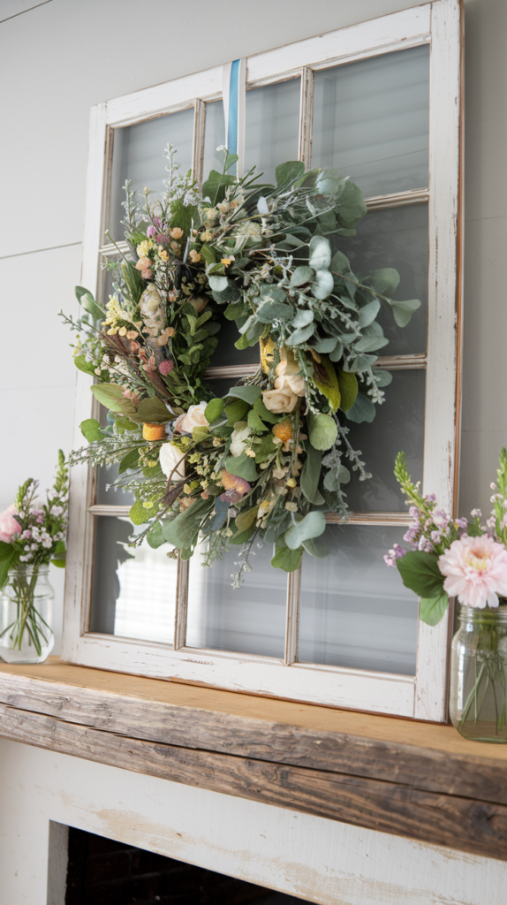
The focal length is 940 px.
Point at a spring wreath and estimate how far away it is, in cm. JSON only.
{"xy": [270, 410], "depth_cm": 120.8}
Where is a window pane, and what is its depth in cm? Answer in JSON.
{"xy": [375, 120], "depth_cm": 129.5}
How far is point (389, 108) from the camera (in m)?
1.28
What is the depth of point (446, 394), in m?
1.19
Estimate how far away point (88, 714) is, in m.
1.27
